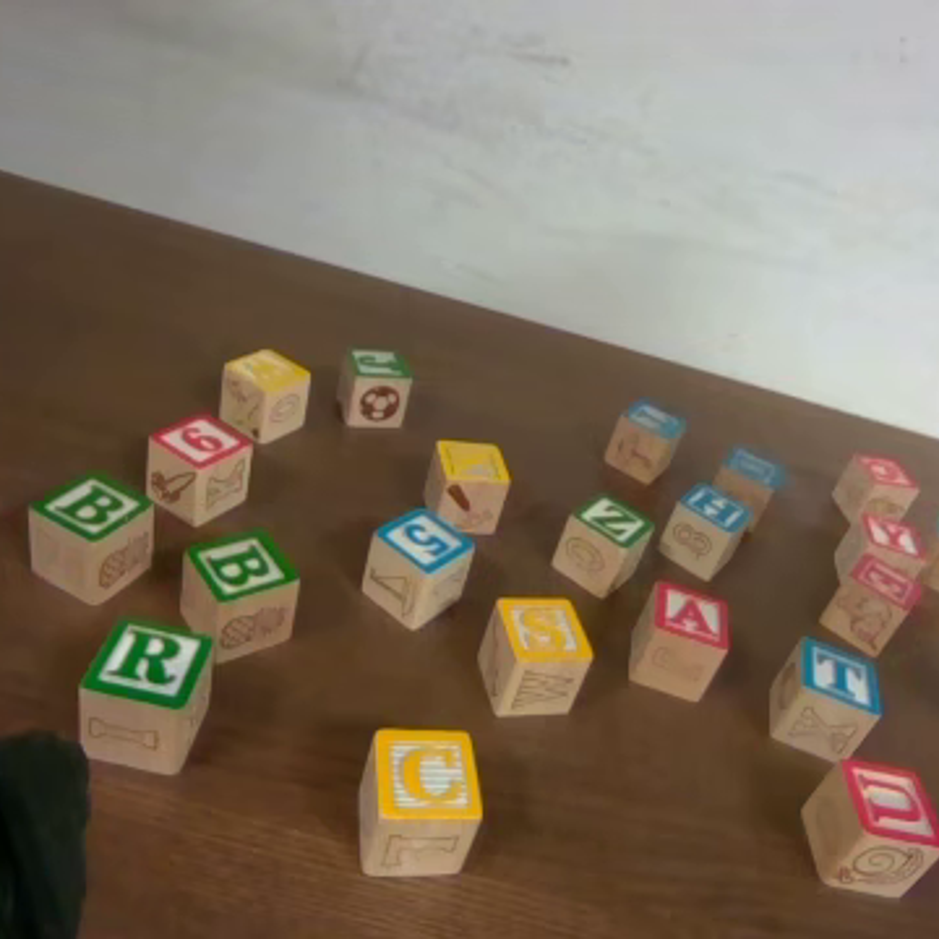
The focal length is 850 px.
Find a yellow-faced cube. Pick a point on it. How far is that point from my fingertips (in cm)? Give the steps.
Where the fingertips would meet: pixel (496, 770), depth: about 9.5 cm
Yellow-faced cube: pixel (418, 786), depth: about 24.0 cm
Forward = object depth - fingertip depth = 24.0 - 9.5 = 14.5 cm
Right of the fingertips: about -2.3 cm
Down from the fingertips: about 5.6 cm
Straight-line distance = sqrt(forward^2 + right^2 + down^2) = sqrt(14.5^2 + (-2.3)^2 + 5.6^2) = 15.7 cm
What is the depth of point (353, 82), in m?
0.537
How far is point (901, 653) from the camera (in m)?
0.403
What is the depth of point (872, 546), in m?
0.417
